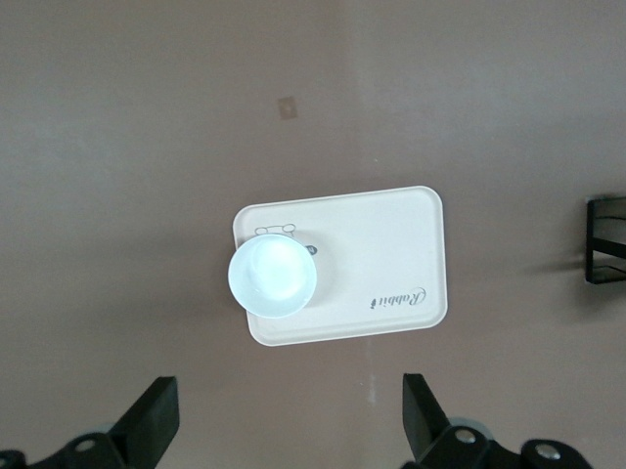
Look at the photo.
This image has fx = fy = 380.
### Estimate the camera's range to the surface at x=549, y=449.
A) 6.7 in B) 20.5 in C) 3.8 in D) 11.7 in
C

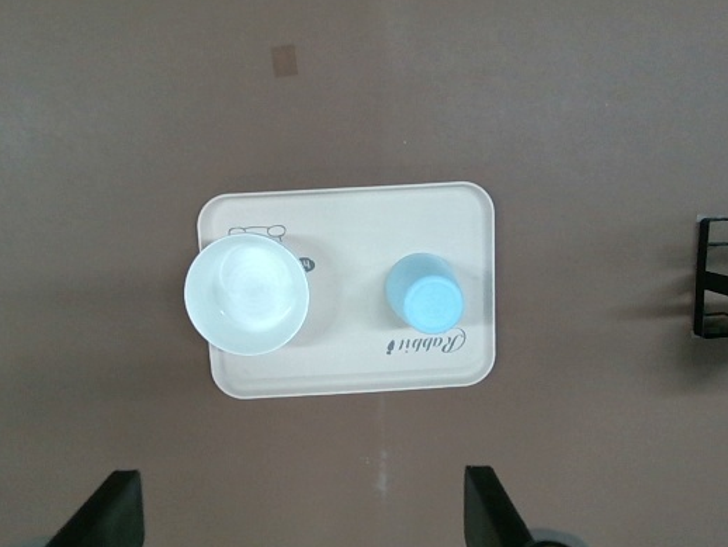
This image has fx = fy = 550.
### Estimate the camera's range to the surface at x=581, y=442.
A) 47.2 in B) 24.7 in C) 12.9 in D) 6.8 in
B

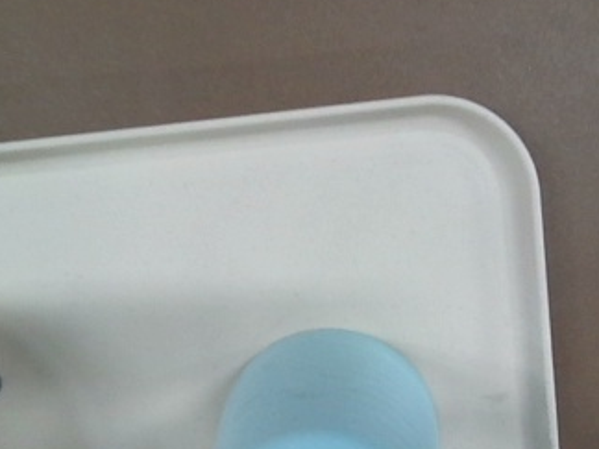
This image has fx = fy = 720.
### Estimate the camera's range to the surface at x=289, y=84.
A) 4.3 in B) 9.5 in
B

